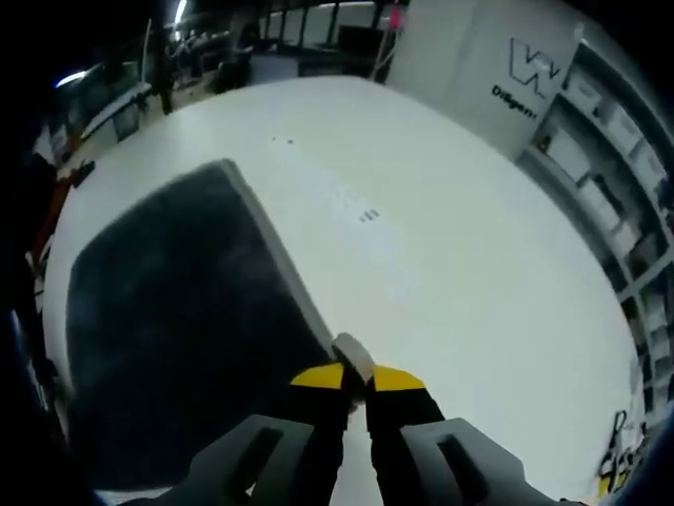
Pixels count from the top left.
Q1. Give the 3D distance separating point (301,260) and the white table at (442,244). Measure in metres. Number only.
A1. 0.163

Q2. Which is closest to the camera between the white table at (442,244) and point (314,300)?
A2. point (314,300)

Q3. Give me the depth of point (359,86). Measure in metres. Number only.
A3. 0.614

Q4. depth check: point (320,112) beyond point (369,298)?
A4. yes

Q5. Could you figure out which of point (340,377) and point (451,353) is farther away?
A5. point (451,353)

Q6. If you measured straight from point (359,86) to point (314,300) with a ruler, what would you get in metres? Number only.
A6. 0.786

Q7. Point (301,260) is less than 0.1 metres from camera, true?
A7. no

